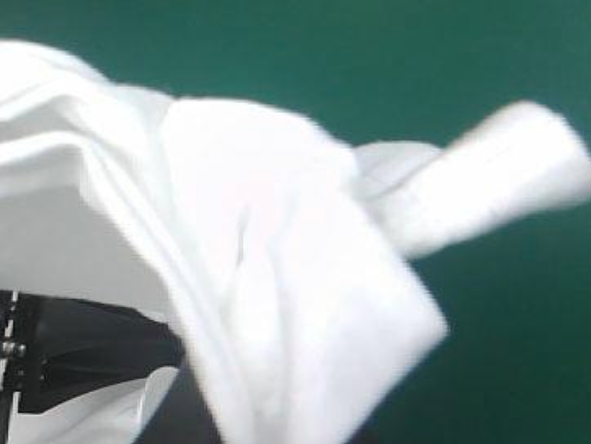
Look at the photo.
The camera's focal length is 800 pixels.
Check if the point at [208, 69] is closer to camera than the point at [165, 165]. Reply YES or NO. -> NO
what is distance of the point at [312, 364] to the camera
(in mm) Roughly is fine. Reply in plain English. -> It's roughly 96 millimetres from the lens.
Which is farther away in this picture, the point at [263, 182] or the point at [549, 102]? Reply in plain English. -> The point at [549, 102] is deeper.
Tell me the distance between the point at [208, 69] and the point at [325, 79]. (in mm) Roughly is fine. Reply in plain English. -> I get 66 millimetres.
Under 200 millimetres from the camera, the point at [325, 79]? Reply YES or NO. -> NO
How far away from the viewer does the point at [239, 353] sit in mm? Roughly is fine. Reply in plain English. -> It's 95 millimetres away.
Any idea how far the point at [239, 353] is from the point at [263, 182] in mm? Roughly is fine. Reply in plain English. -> I get 25 millimetres.
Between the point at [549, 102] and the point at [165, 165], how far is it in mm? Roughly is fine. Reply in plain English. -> 203 millimetres or so.
